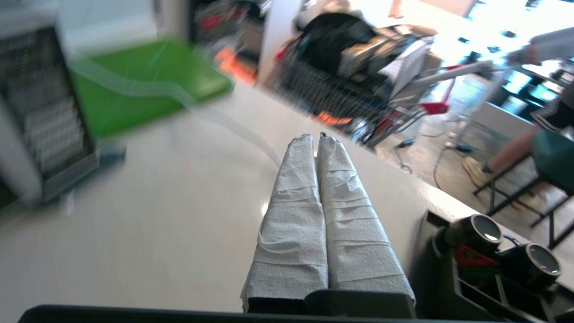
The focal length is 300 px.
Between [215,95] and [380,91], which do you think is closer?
[215,95]

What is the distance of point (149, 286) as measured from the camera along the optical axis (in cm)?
45.0

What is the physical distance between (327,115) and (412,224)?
714 mm

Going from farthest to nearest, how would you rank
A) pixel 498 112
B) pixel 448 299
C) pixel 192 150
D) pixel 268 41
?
pixel 498 112 > pixel 268 41 > pixel 192 150 > pixel 448 299

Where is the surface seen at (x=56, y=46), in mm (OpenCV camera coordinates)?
(-279, -139, 359)

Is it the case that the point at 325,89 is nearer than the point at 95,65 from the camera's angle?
No

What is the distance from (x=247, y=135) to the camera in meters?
0.72

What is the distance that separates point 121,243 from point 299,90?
3.193 feet

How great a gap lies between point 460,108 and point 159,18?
8.772 feet

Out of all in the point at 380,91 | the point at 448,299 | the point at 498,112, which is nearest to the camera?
the point at 448,299

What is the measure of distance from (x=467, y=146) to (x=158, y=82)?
2282 millimetres

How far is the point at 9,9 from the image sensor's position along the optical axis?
1.157 ft

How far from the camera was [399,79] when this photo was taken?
102.3 centimetres

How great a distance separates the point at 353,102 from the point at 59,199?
975 millimetres

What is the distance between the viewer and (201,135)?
2.318 ft

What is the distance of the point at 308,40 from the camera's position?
1171 millimetres

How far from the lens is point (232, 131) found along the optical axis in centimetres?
72.7

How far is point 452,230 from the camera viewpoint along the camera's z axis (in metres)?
0.55

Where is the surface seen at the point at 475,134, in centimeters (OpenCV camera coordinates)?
(149.0, -21.6, 238.8)

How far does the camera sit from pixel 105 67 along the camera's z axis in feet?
2.50

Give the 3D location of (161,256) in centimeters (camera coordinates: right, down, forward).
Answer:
(-20.3, 15.4, 48.9)

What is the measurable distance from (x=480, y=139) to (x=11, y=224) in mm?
2750
